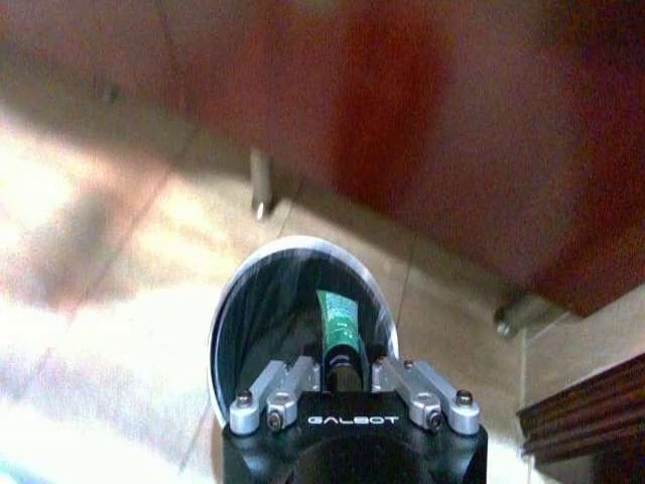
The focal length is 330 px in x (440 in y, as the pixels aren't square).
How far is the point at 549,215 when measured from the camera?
478 mm

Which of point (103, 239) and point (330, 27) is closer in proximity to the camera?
point (330, 27)

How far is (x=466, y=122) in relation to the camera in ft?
1.43

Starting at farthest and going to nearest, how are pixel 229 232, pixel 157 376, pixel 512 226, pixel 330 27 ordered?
pixel 229 232
pixel 157 376
pixel 512 226
pixel 330 27

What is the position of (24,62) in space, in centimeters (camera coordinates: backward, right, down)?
(-87.4, -79.9, -37.4)

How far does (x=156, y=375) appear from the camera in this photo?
0.61 metres

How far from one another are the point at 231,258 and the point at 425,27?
1.708 ft

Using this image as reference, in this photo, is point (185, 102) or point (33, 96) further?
point (33, 96)

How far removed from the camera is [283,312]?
0.56 metres

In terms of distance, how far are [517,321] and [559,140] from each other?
15.99 inches

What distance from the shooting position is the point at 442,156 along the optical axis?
1.586ft

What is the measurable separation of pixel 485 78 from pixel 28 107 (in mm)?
1027

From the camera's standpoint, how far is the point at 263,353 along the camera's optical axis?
0.56 m

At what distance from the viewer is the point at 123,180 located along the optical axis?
76.6 centimetres

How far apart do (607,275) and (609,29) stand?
31.2 cm

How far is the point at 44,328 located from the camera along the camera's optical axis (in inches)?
24.34

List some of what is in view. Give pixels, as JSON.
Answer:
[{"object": "small dark green tube", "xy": [338, 324]}]

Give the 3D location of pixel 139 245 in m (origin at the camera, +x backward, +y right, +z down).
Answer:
(-0.710, -0.402, -0.006)
